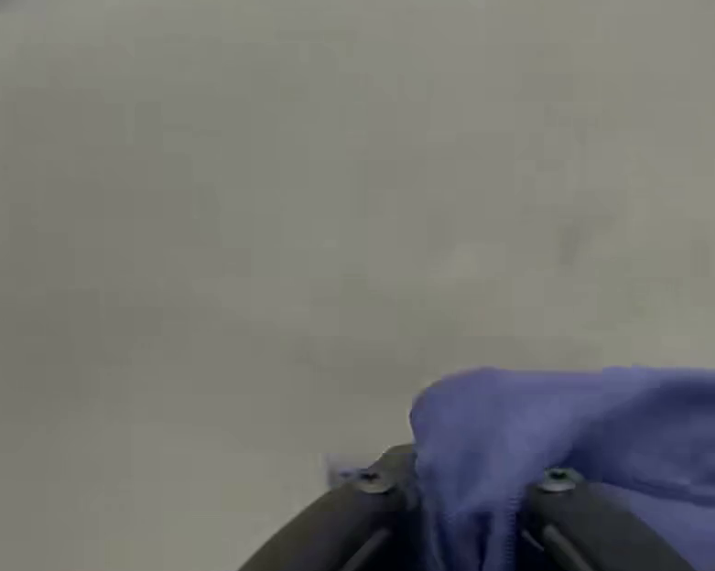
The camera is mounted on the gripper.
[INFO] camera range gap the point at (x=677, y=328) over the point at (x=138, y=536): 53 millimetres.
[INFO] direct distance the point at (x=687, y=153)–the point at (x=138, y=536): 528 millimetres.
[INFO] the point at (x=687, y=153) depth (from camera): 414 millimetres.
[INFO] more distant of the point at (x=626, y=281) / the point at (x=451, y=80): The point at (x=451, y=80).
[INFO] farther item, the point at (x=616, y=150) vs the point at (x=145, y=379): The point at (x=616, y=150).
